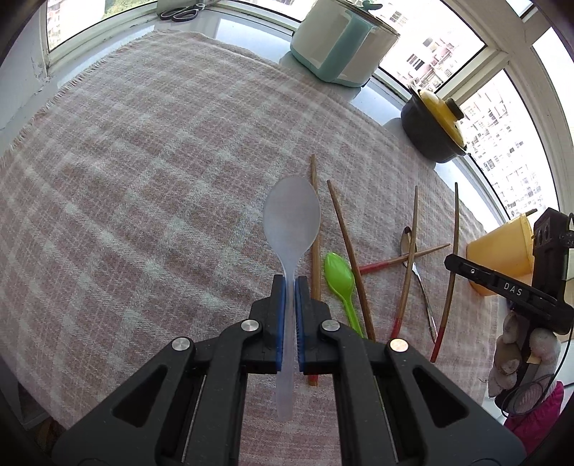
Prompt: Estimate the camera's range to the green plastic spoon at [339, 274].
Response: 18.2 cm

Prompt: Estimate the camera's range to the plaid cloth at [143, 179].
Response: 15.2 cm

Prompt: Estimate the camera's range to the translucent white spoon at [292, 214].
Response: 14.0 cm

